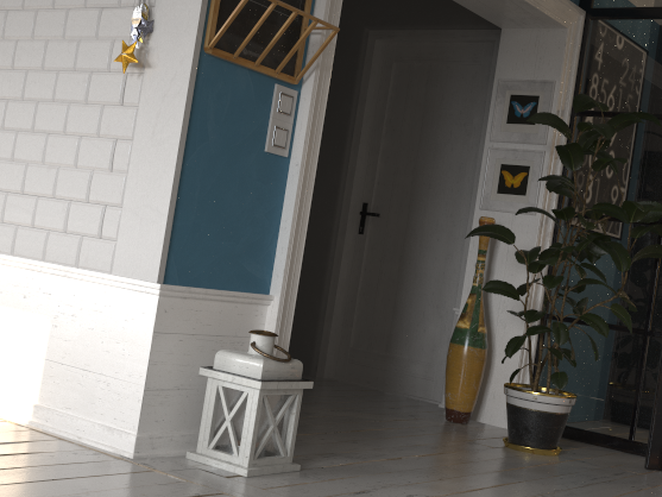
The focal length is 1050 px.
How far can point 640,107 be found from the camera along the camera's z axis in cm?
556

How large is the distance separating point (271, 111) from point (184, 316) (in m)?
0.84

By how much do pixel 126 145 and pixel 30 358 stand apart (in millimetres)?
898

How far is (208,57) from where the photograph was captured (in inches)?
145

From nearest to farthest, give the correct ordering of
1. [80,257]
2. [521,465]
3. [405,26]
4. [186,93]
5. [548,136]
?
[186,93] < [80,257] < [521,465] < [548,136] < [405,26]

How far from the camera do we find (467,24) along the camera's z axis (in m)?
6.41

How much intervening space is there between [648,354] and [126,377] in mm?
2911

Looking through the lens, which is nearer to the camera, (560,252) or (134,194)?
(134,194)

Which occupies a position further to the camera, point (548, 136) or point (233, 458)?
point (548, 136)

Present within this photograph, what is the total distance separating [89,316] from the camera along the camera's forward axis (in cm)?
384

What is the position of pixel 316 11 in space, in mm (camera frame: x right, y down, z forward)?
(-53, -918, 4082)

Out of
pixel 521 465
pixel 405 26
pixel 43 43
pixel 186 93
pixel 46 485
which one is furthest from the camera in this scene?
pixel 405 26

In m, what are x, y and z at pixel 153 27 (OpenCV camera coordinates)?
(-0.62, -0.78, 3.76)

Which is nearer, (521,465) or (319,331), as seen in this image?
(521,465)

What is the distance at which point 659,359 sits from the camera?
535cm

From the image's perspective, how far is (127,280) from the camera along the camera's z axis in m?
3.70

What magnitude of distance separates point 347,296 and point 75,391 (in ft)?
10.6

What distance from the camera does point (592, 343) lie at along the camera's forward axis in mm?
5127

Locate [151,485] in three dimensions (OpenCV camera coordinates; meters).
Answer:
(-0.54, 0.72, 3.25)

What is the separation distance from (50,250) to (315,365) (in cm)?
315

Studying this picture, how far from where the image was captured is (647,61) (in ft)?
18.2

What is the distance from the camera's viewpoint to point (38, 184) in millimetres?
4059

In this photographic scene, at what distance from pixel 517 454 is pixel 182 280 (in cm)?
197
